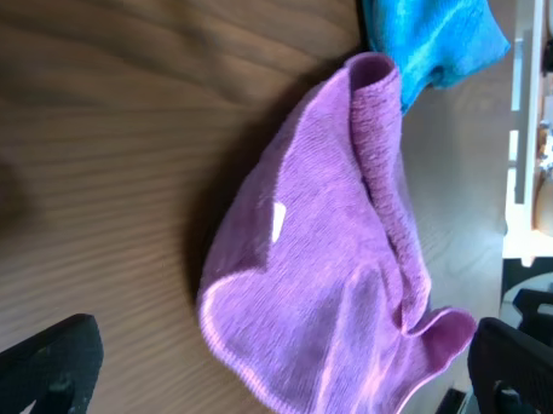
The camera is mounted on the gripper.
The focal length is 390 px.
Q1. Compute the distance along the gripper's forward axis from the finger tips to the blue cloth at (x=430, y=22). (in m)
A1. Approx. 0.198 m.

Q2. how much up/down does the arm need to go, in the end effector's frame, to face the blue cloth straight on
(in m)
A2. Moving 0.063 m up aligns it.

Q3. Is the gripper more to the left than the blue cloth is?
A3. yes

